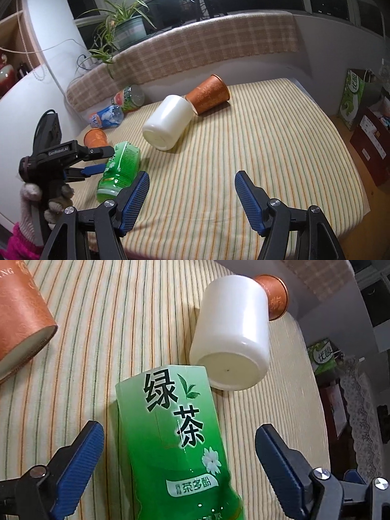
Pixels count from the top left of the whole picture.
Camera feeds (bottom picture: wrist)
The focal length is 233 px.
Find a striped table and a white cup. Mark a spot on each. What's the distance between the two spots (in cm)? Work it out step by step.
Striped table: pixel (109, 277), depth ≈ 19.2 cm
White cup: pixel (231, 331), depth ≈ 17.3 cm
Gap across the image ≈ 11.6 cm
Depth gap = 19.2 − 17.3 = 1.9 cm
Straight-line distance = √(gap across the image² + depth gap²) = √(11.6² + 1.9²) = 11.8 cm
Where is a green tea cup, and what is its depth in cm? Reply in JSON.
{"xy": [180, 465], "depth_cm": 10.8}
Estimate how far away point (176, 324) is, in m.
0.226
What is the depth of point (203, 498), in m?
0.102
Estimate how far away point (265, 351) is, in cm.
17.9
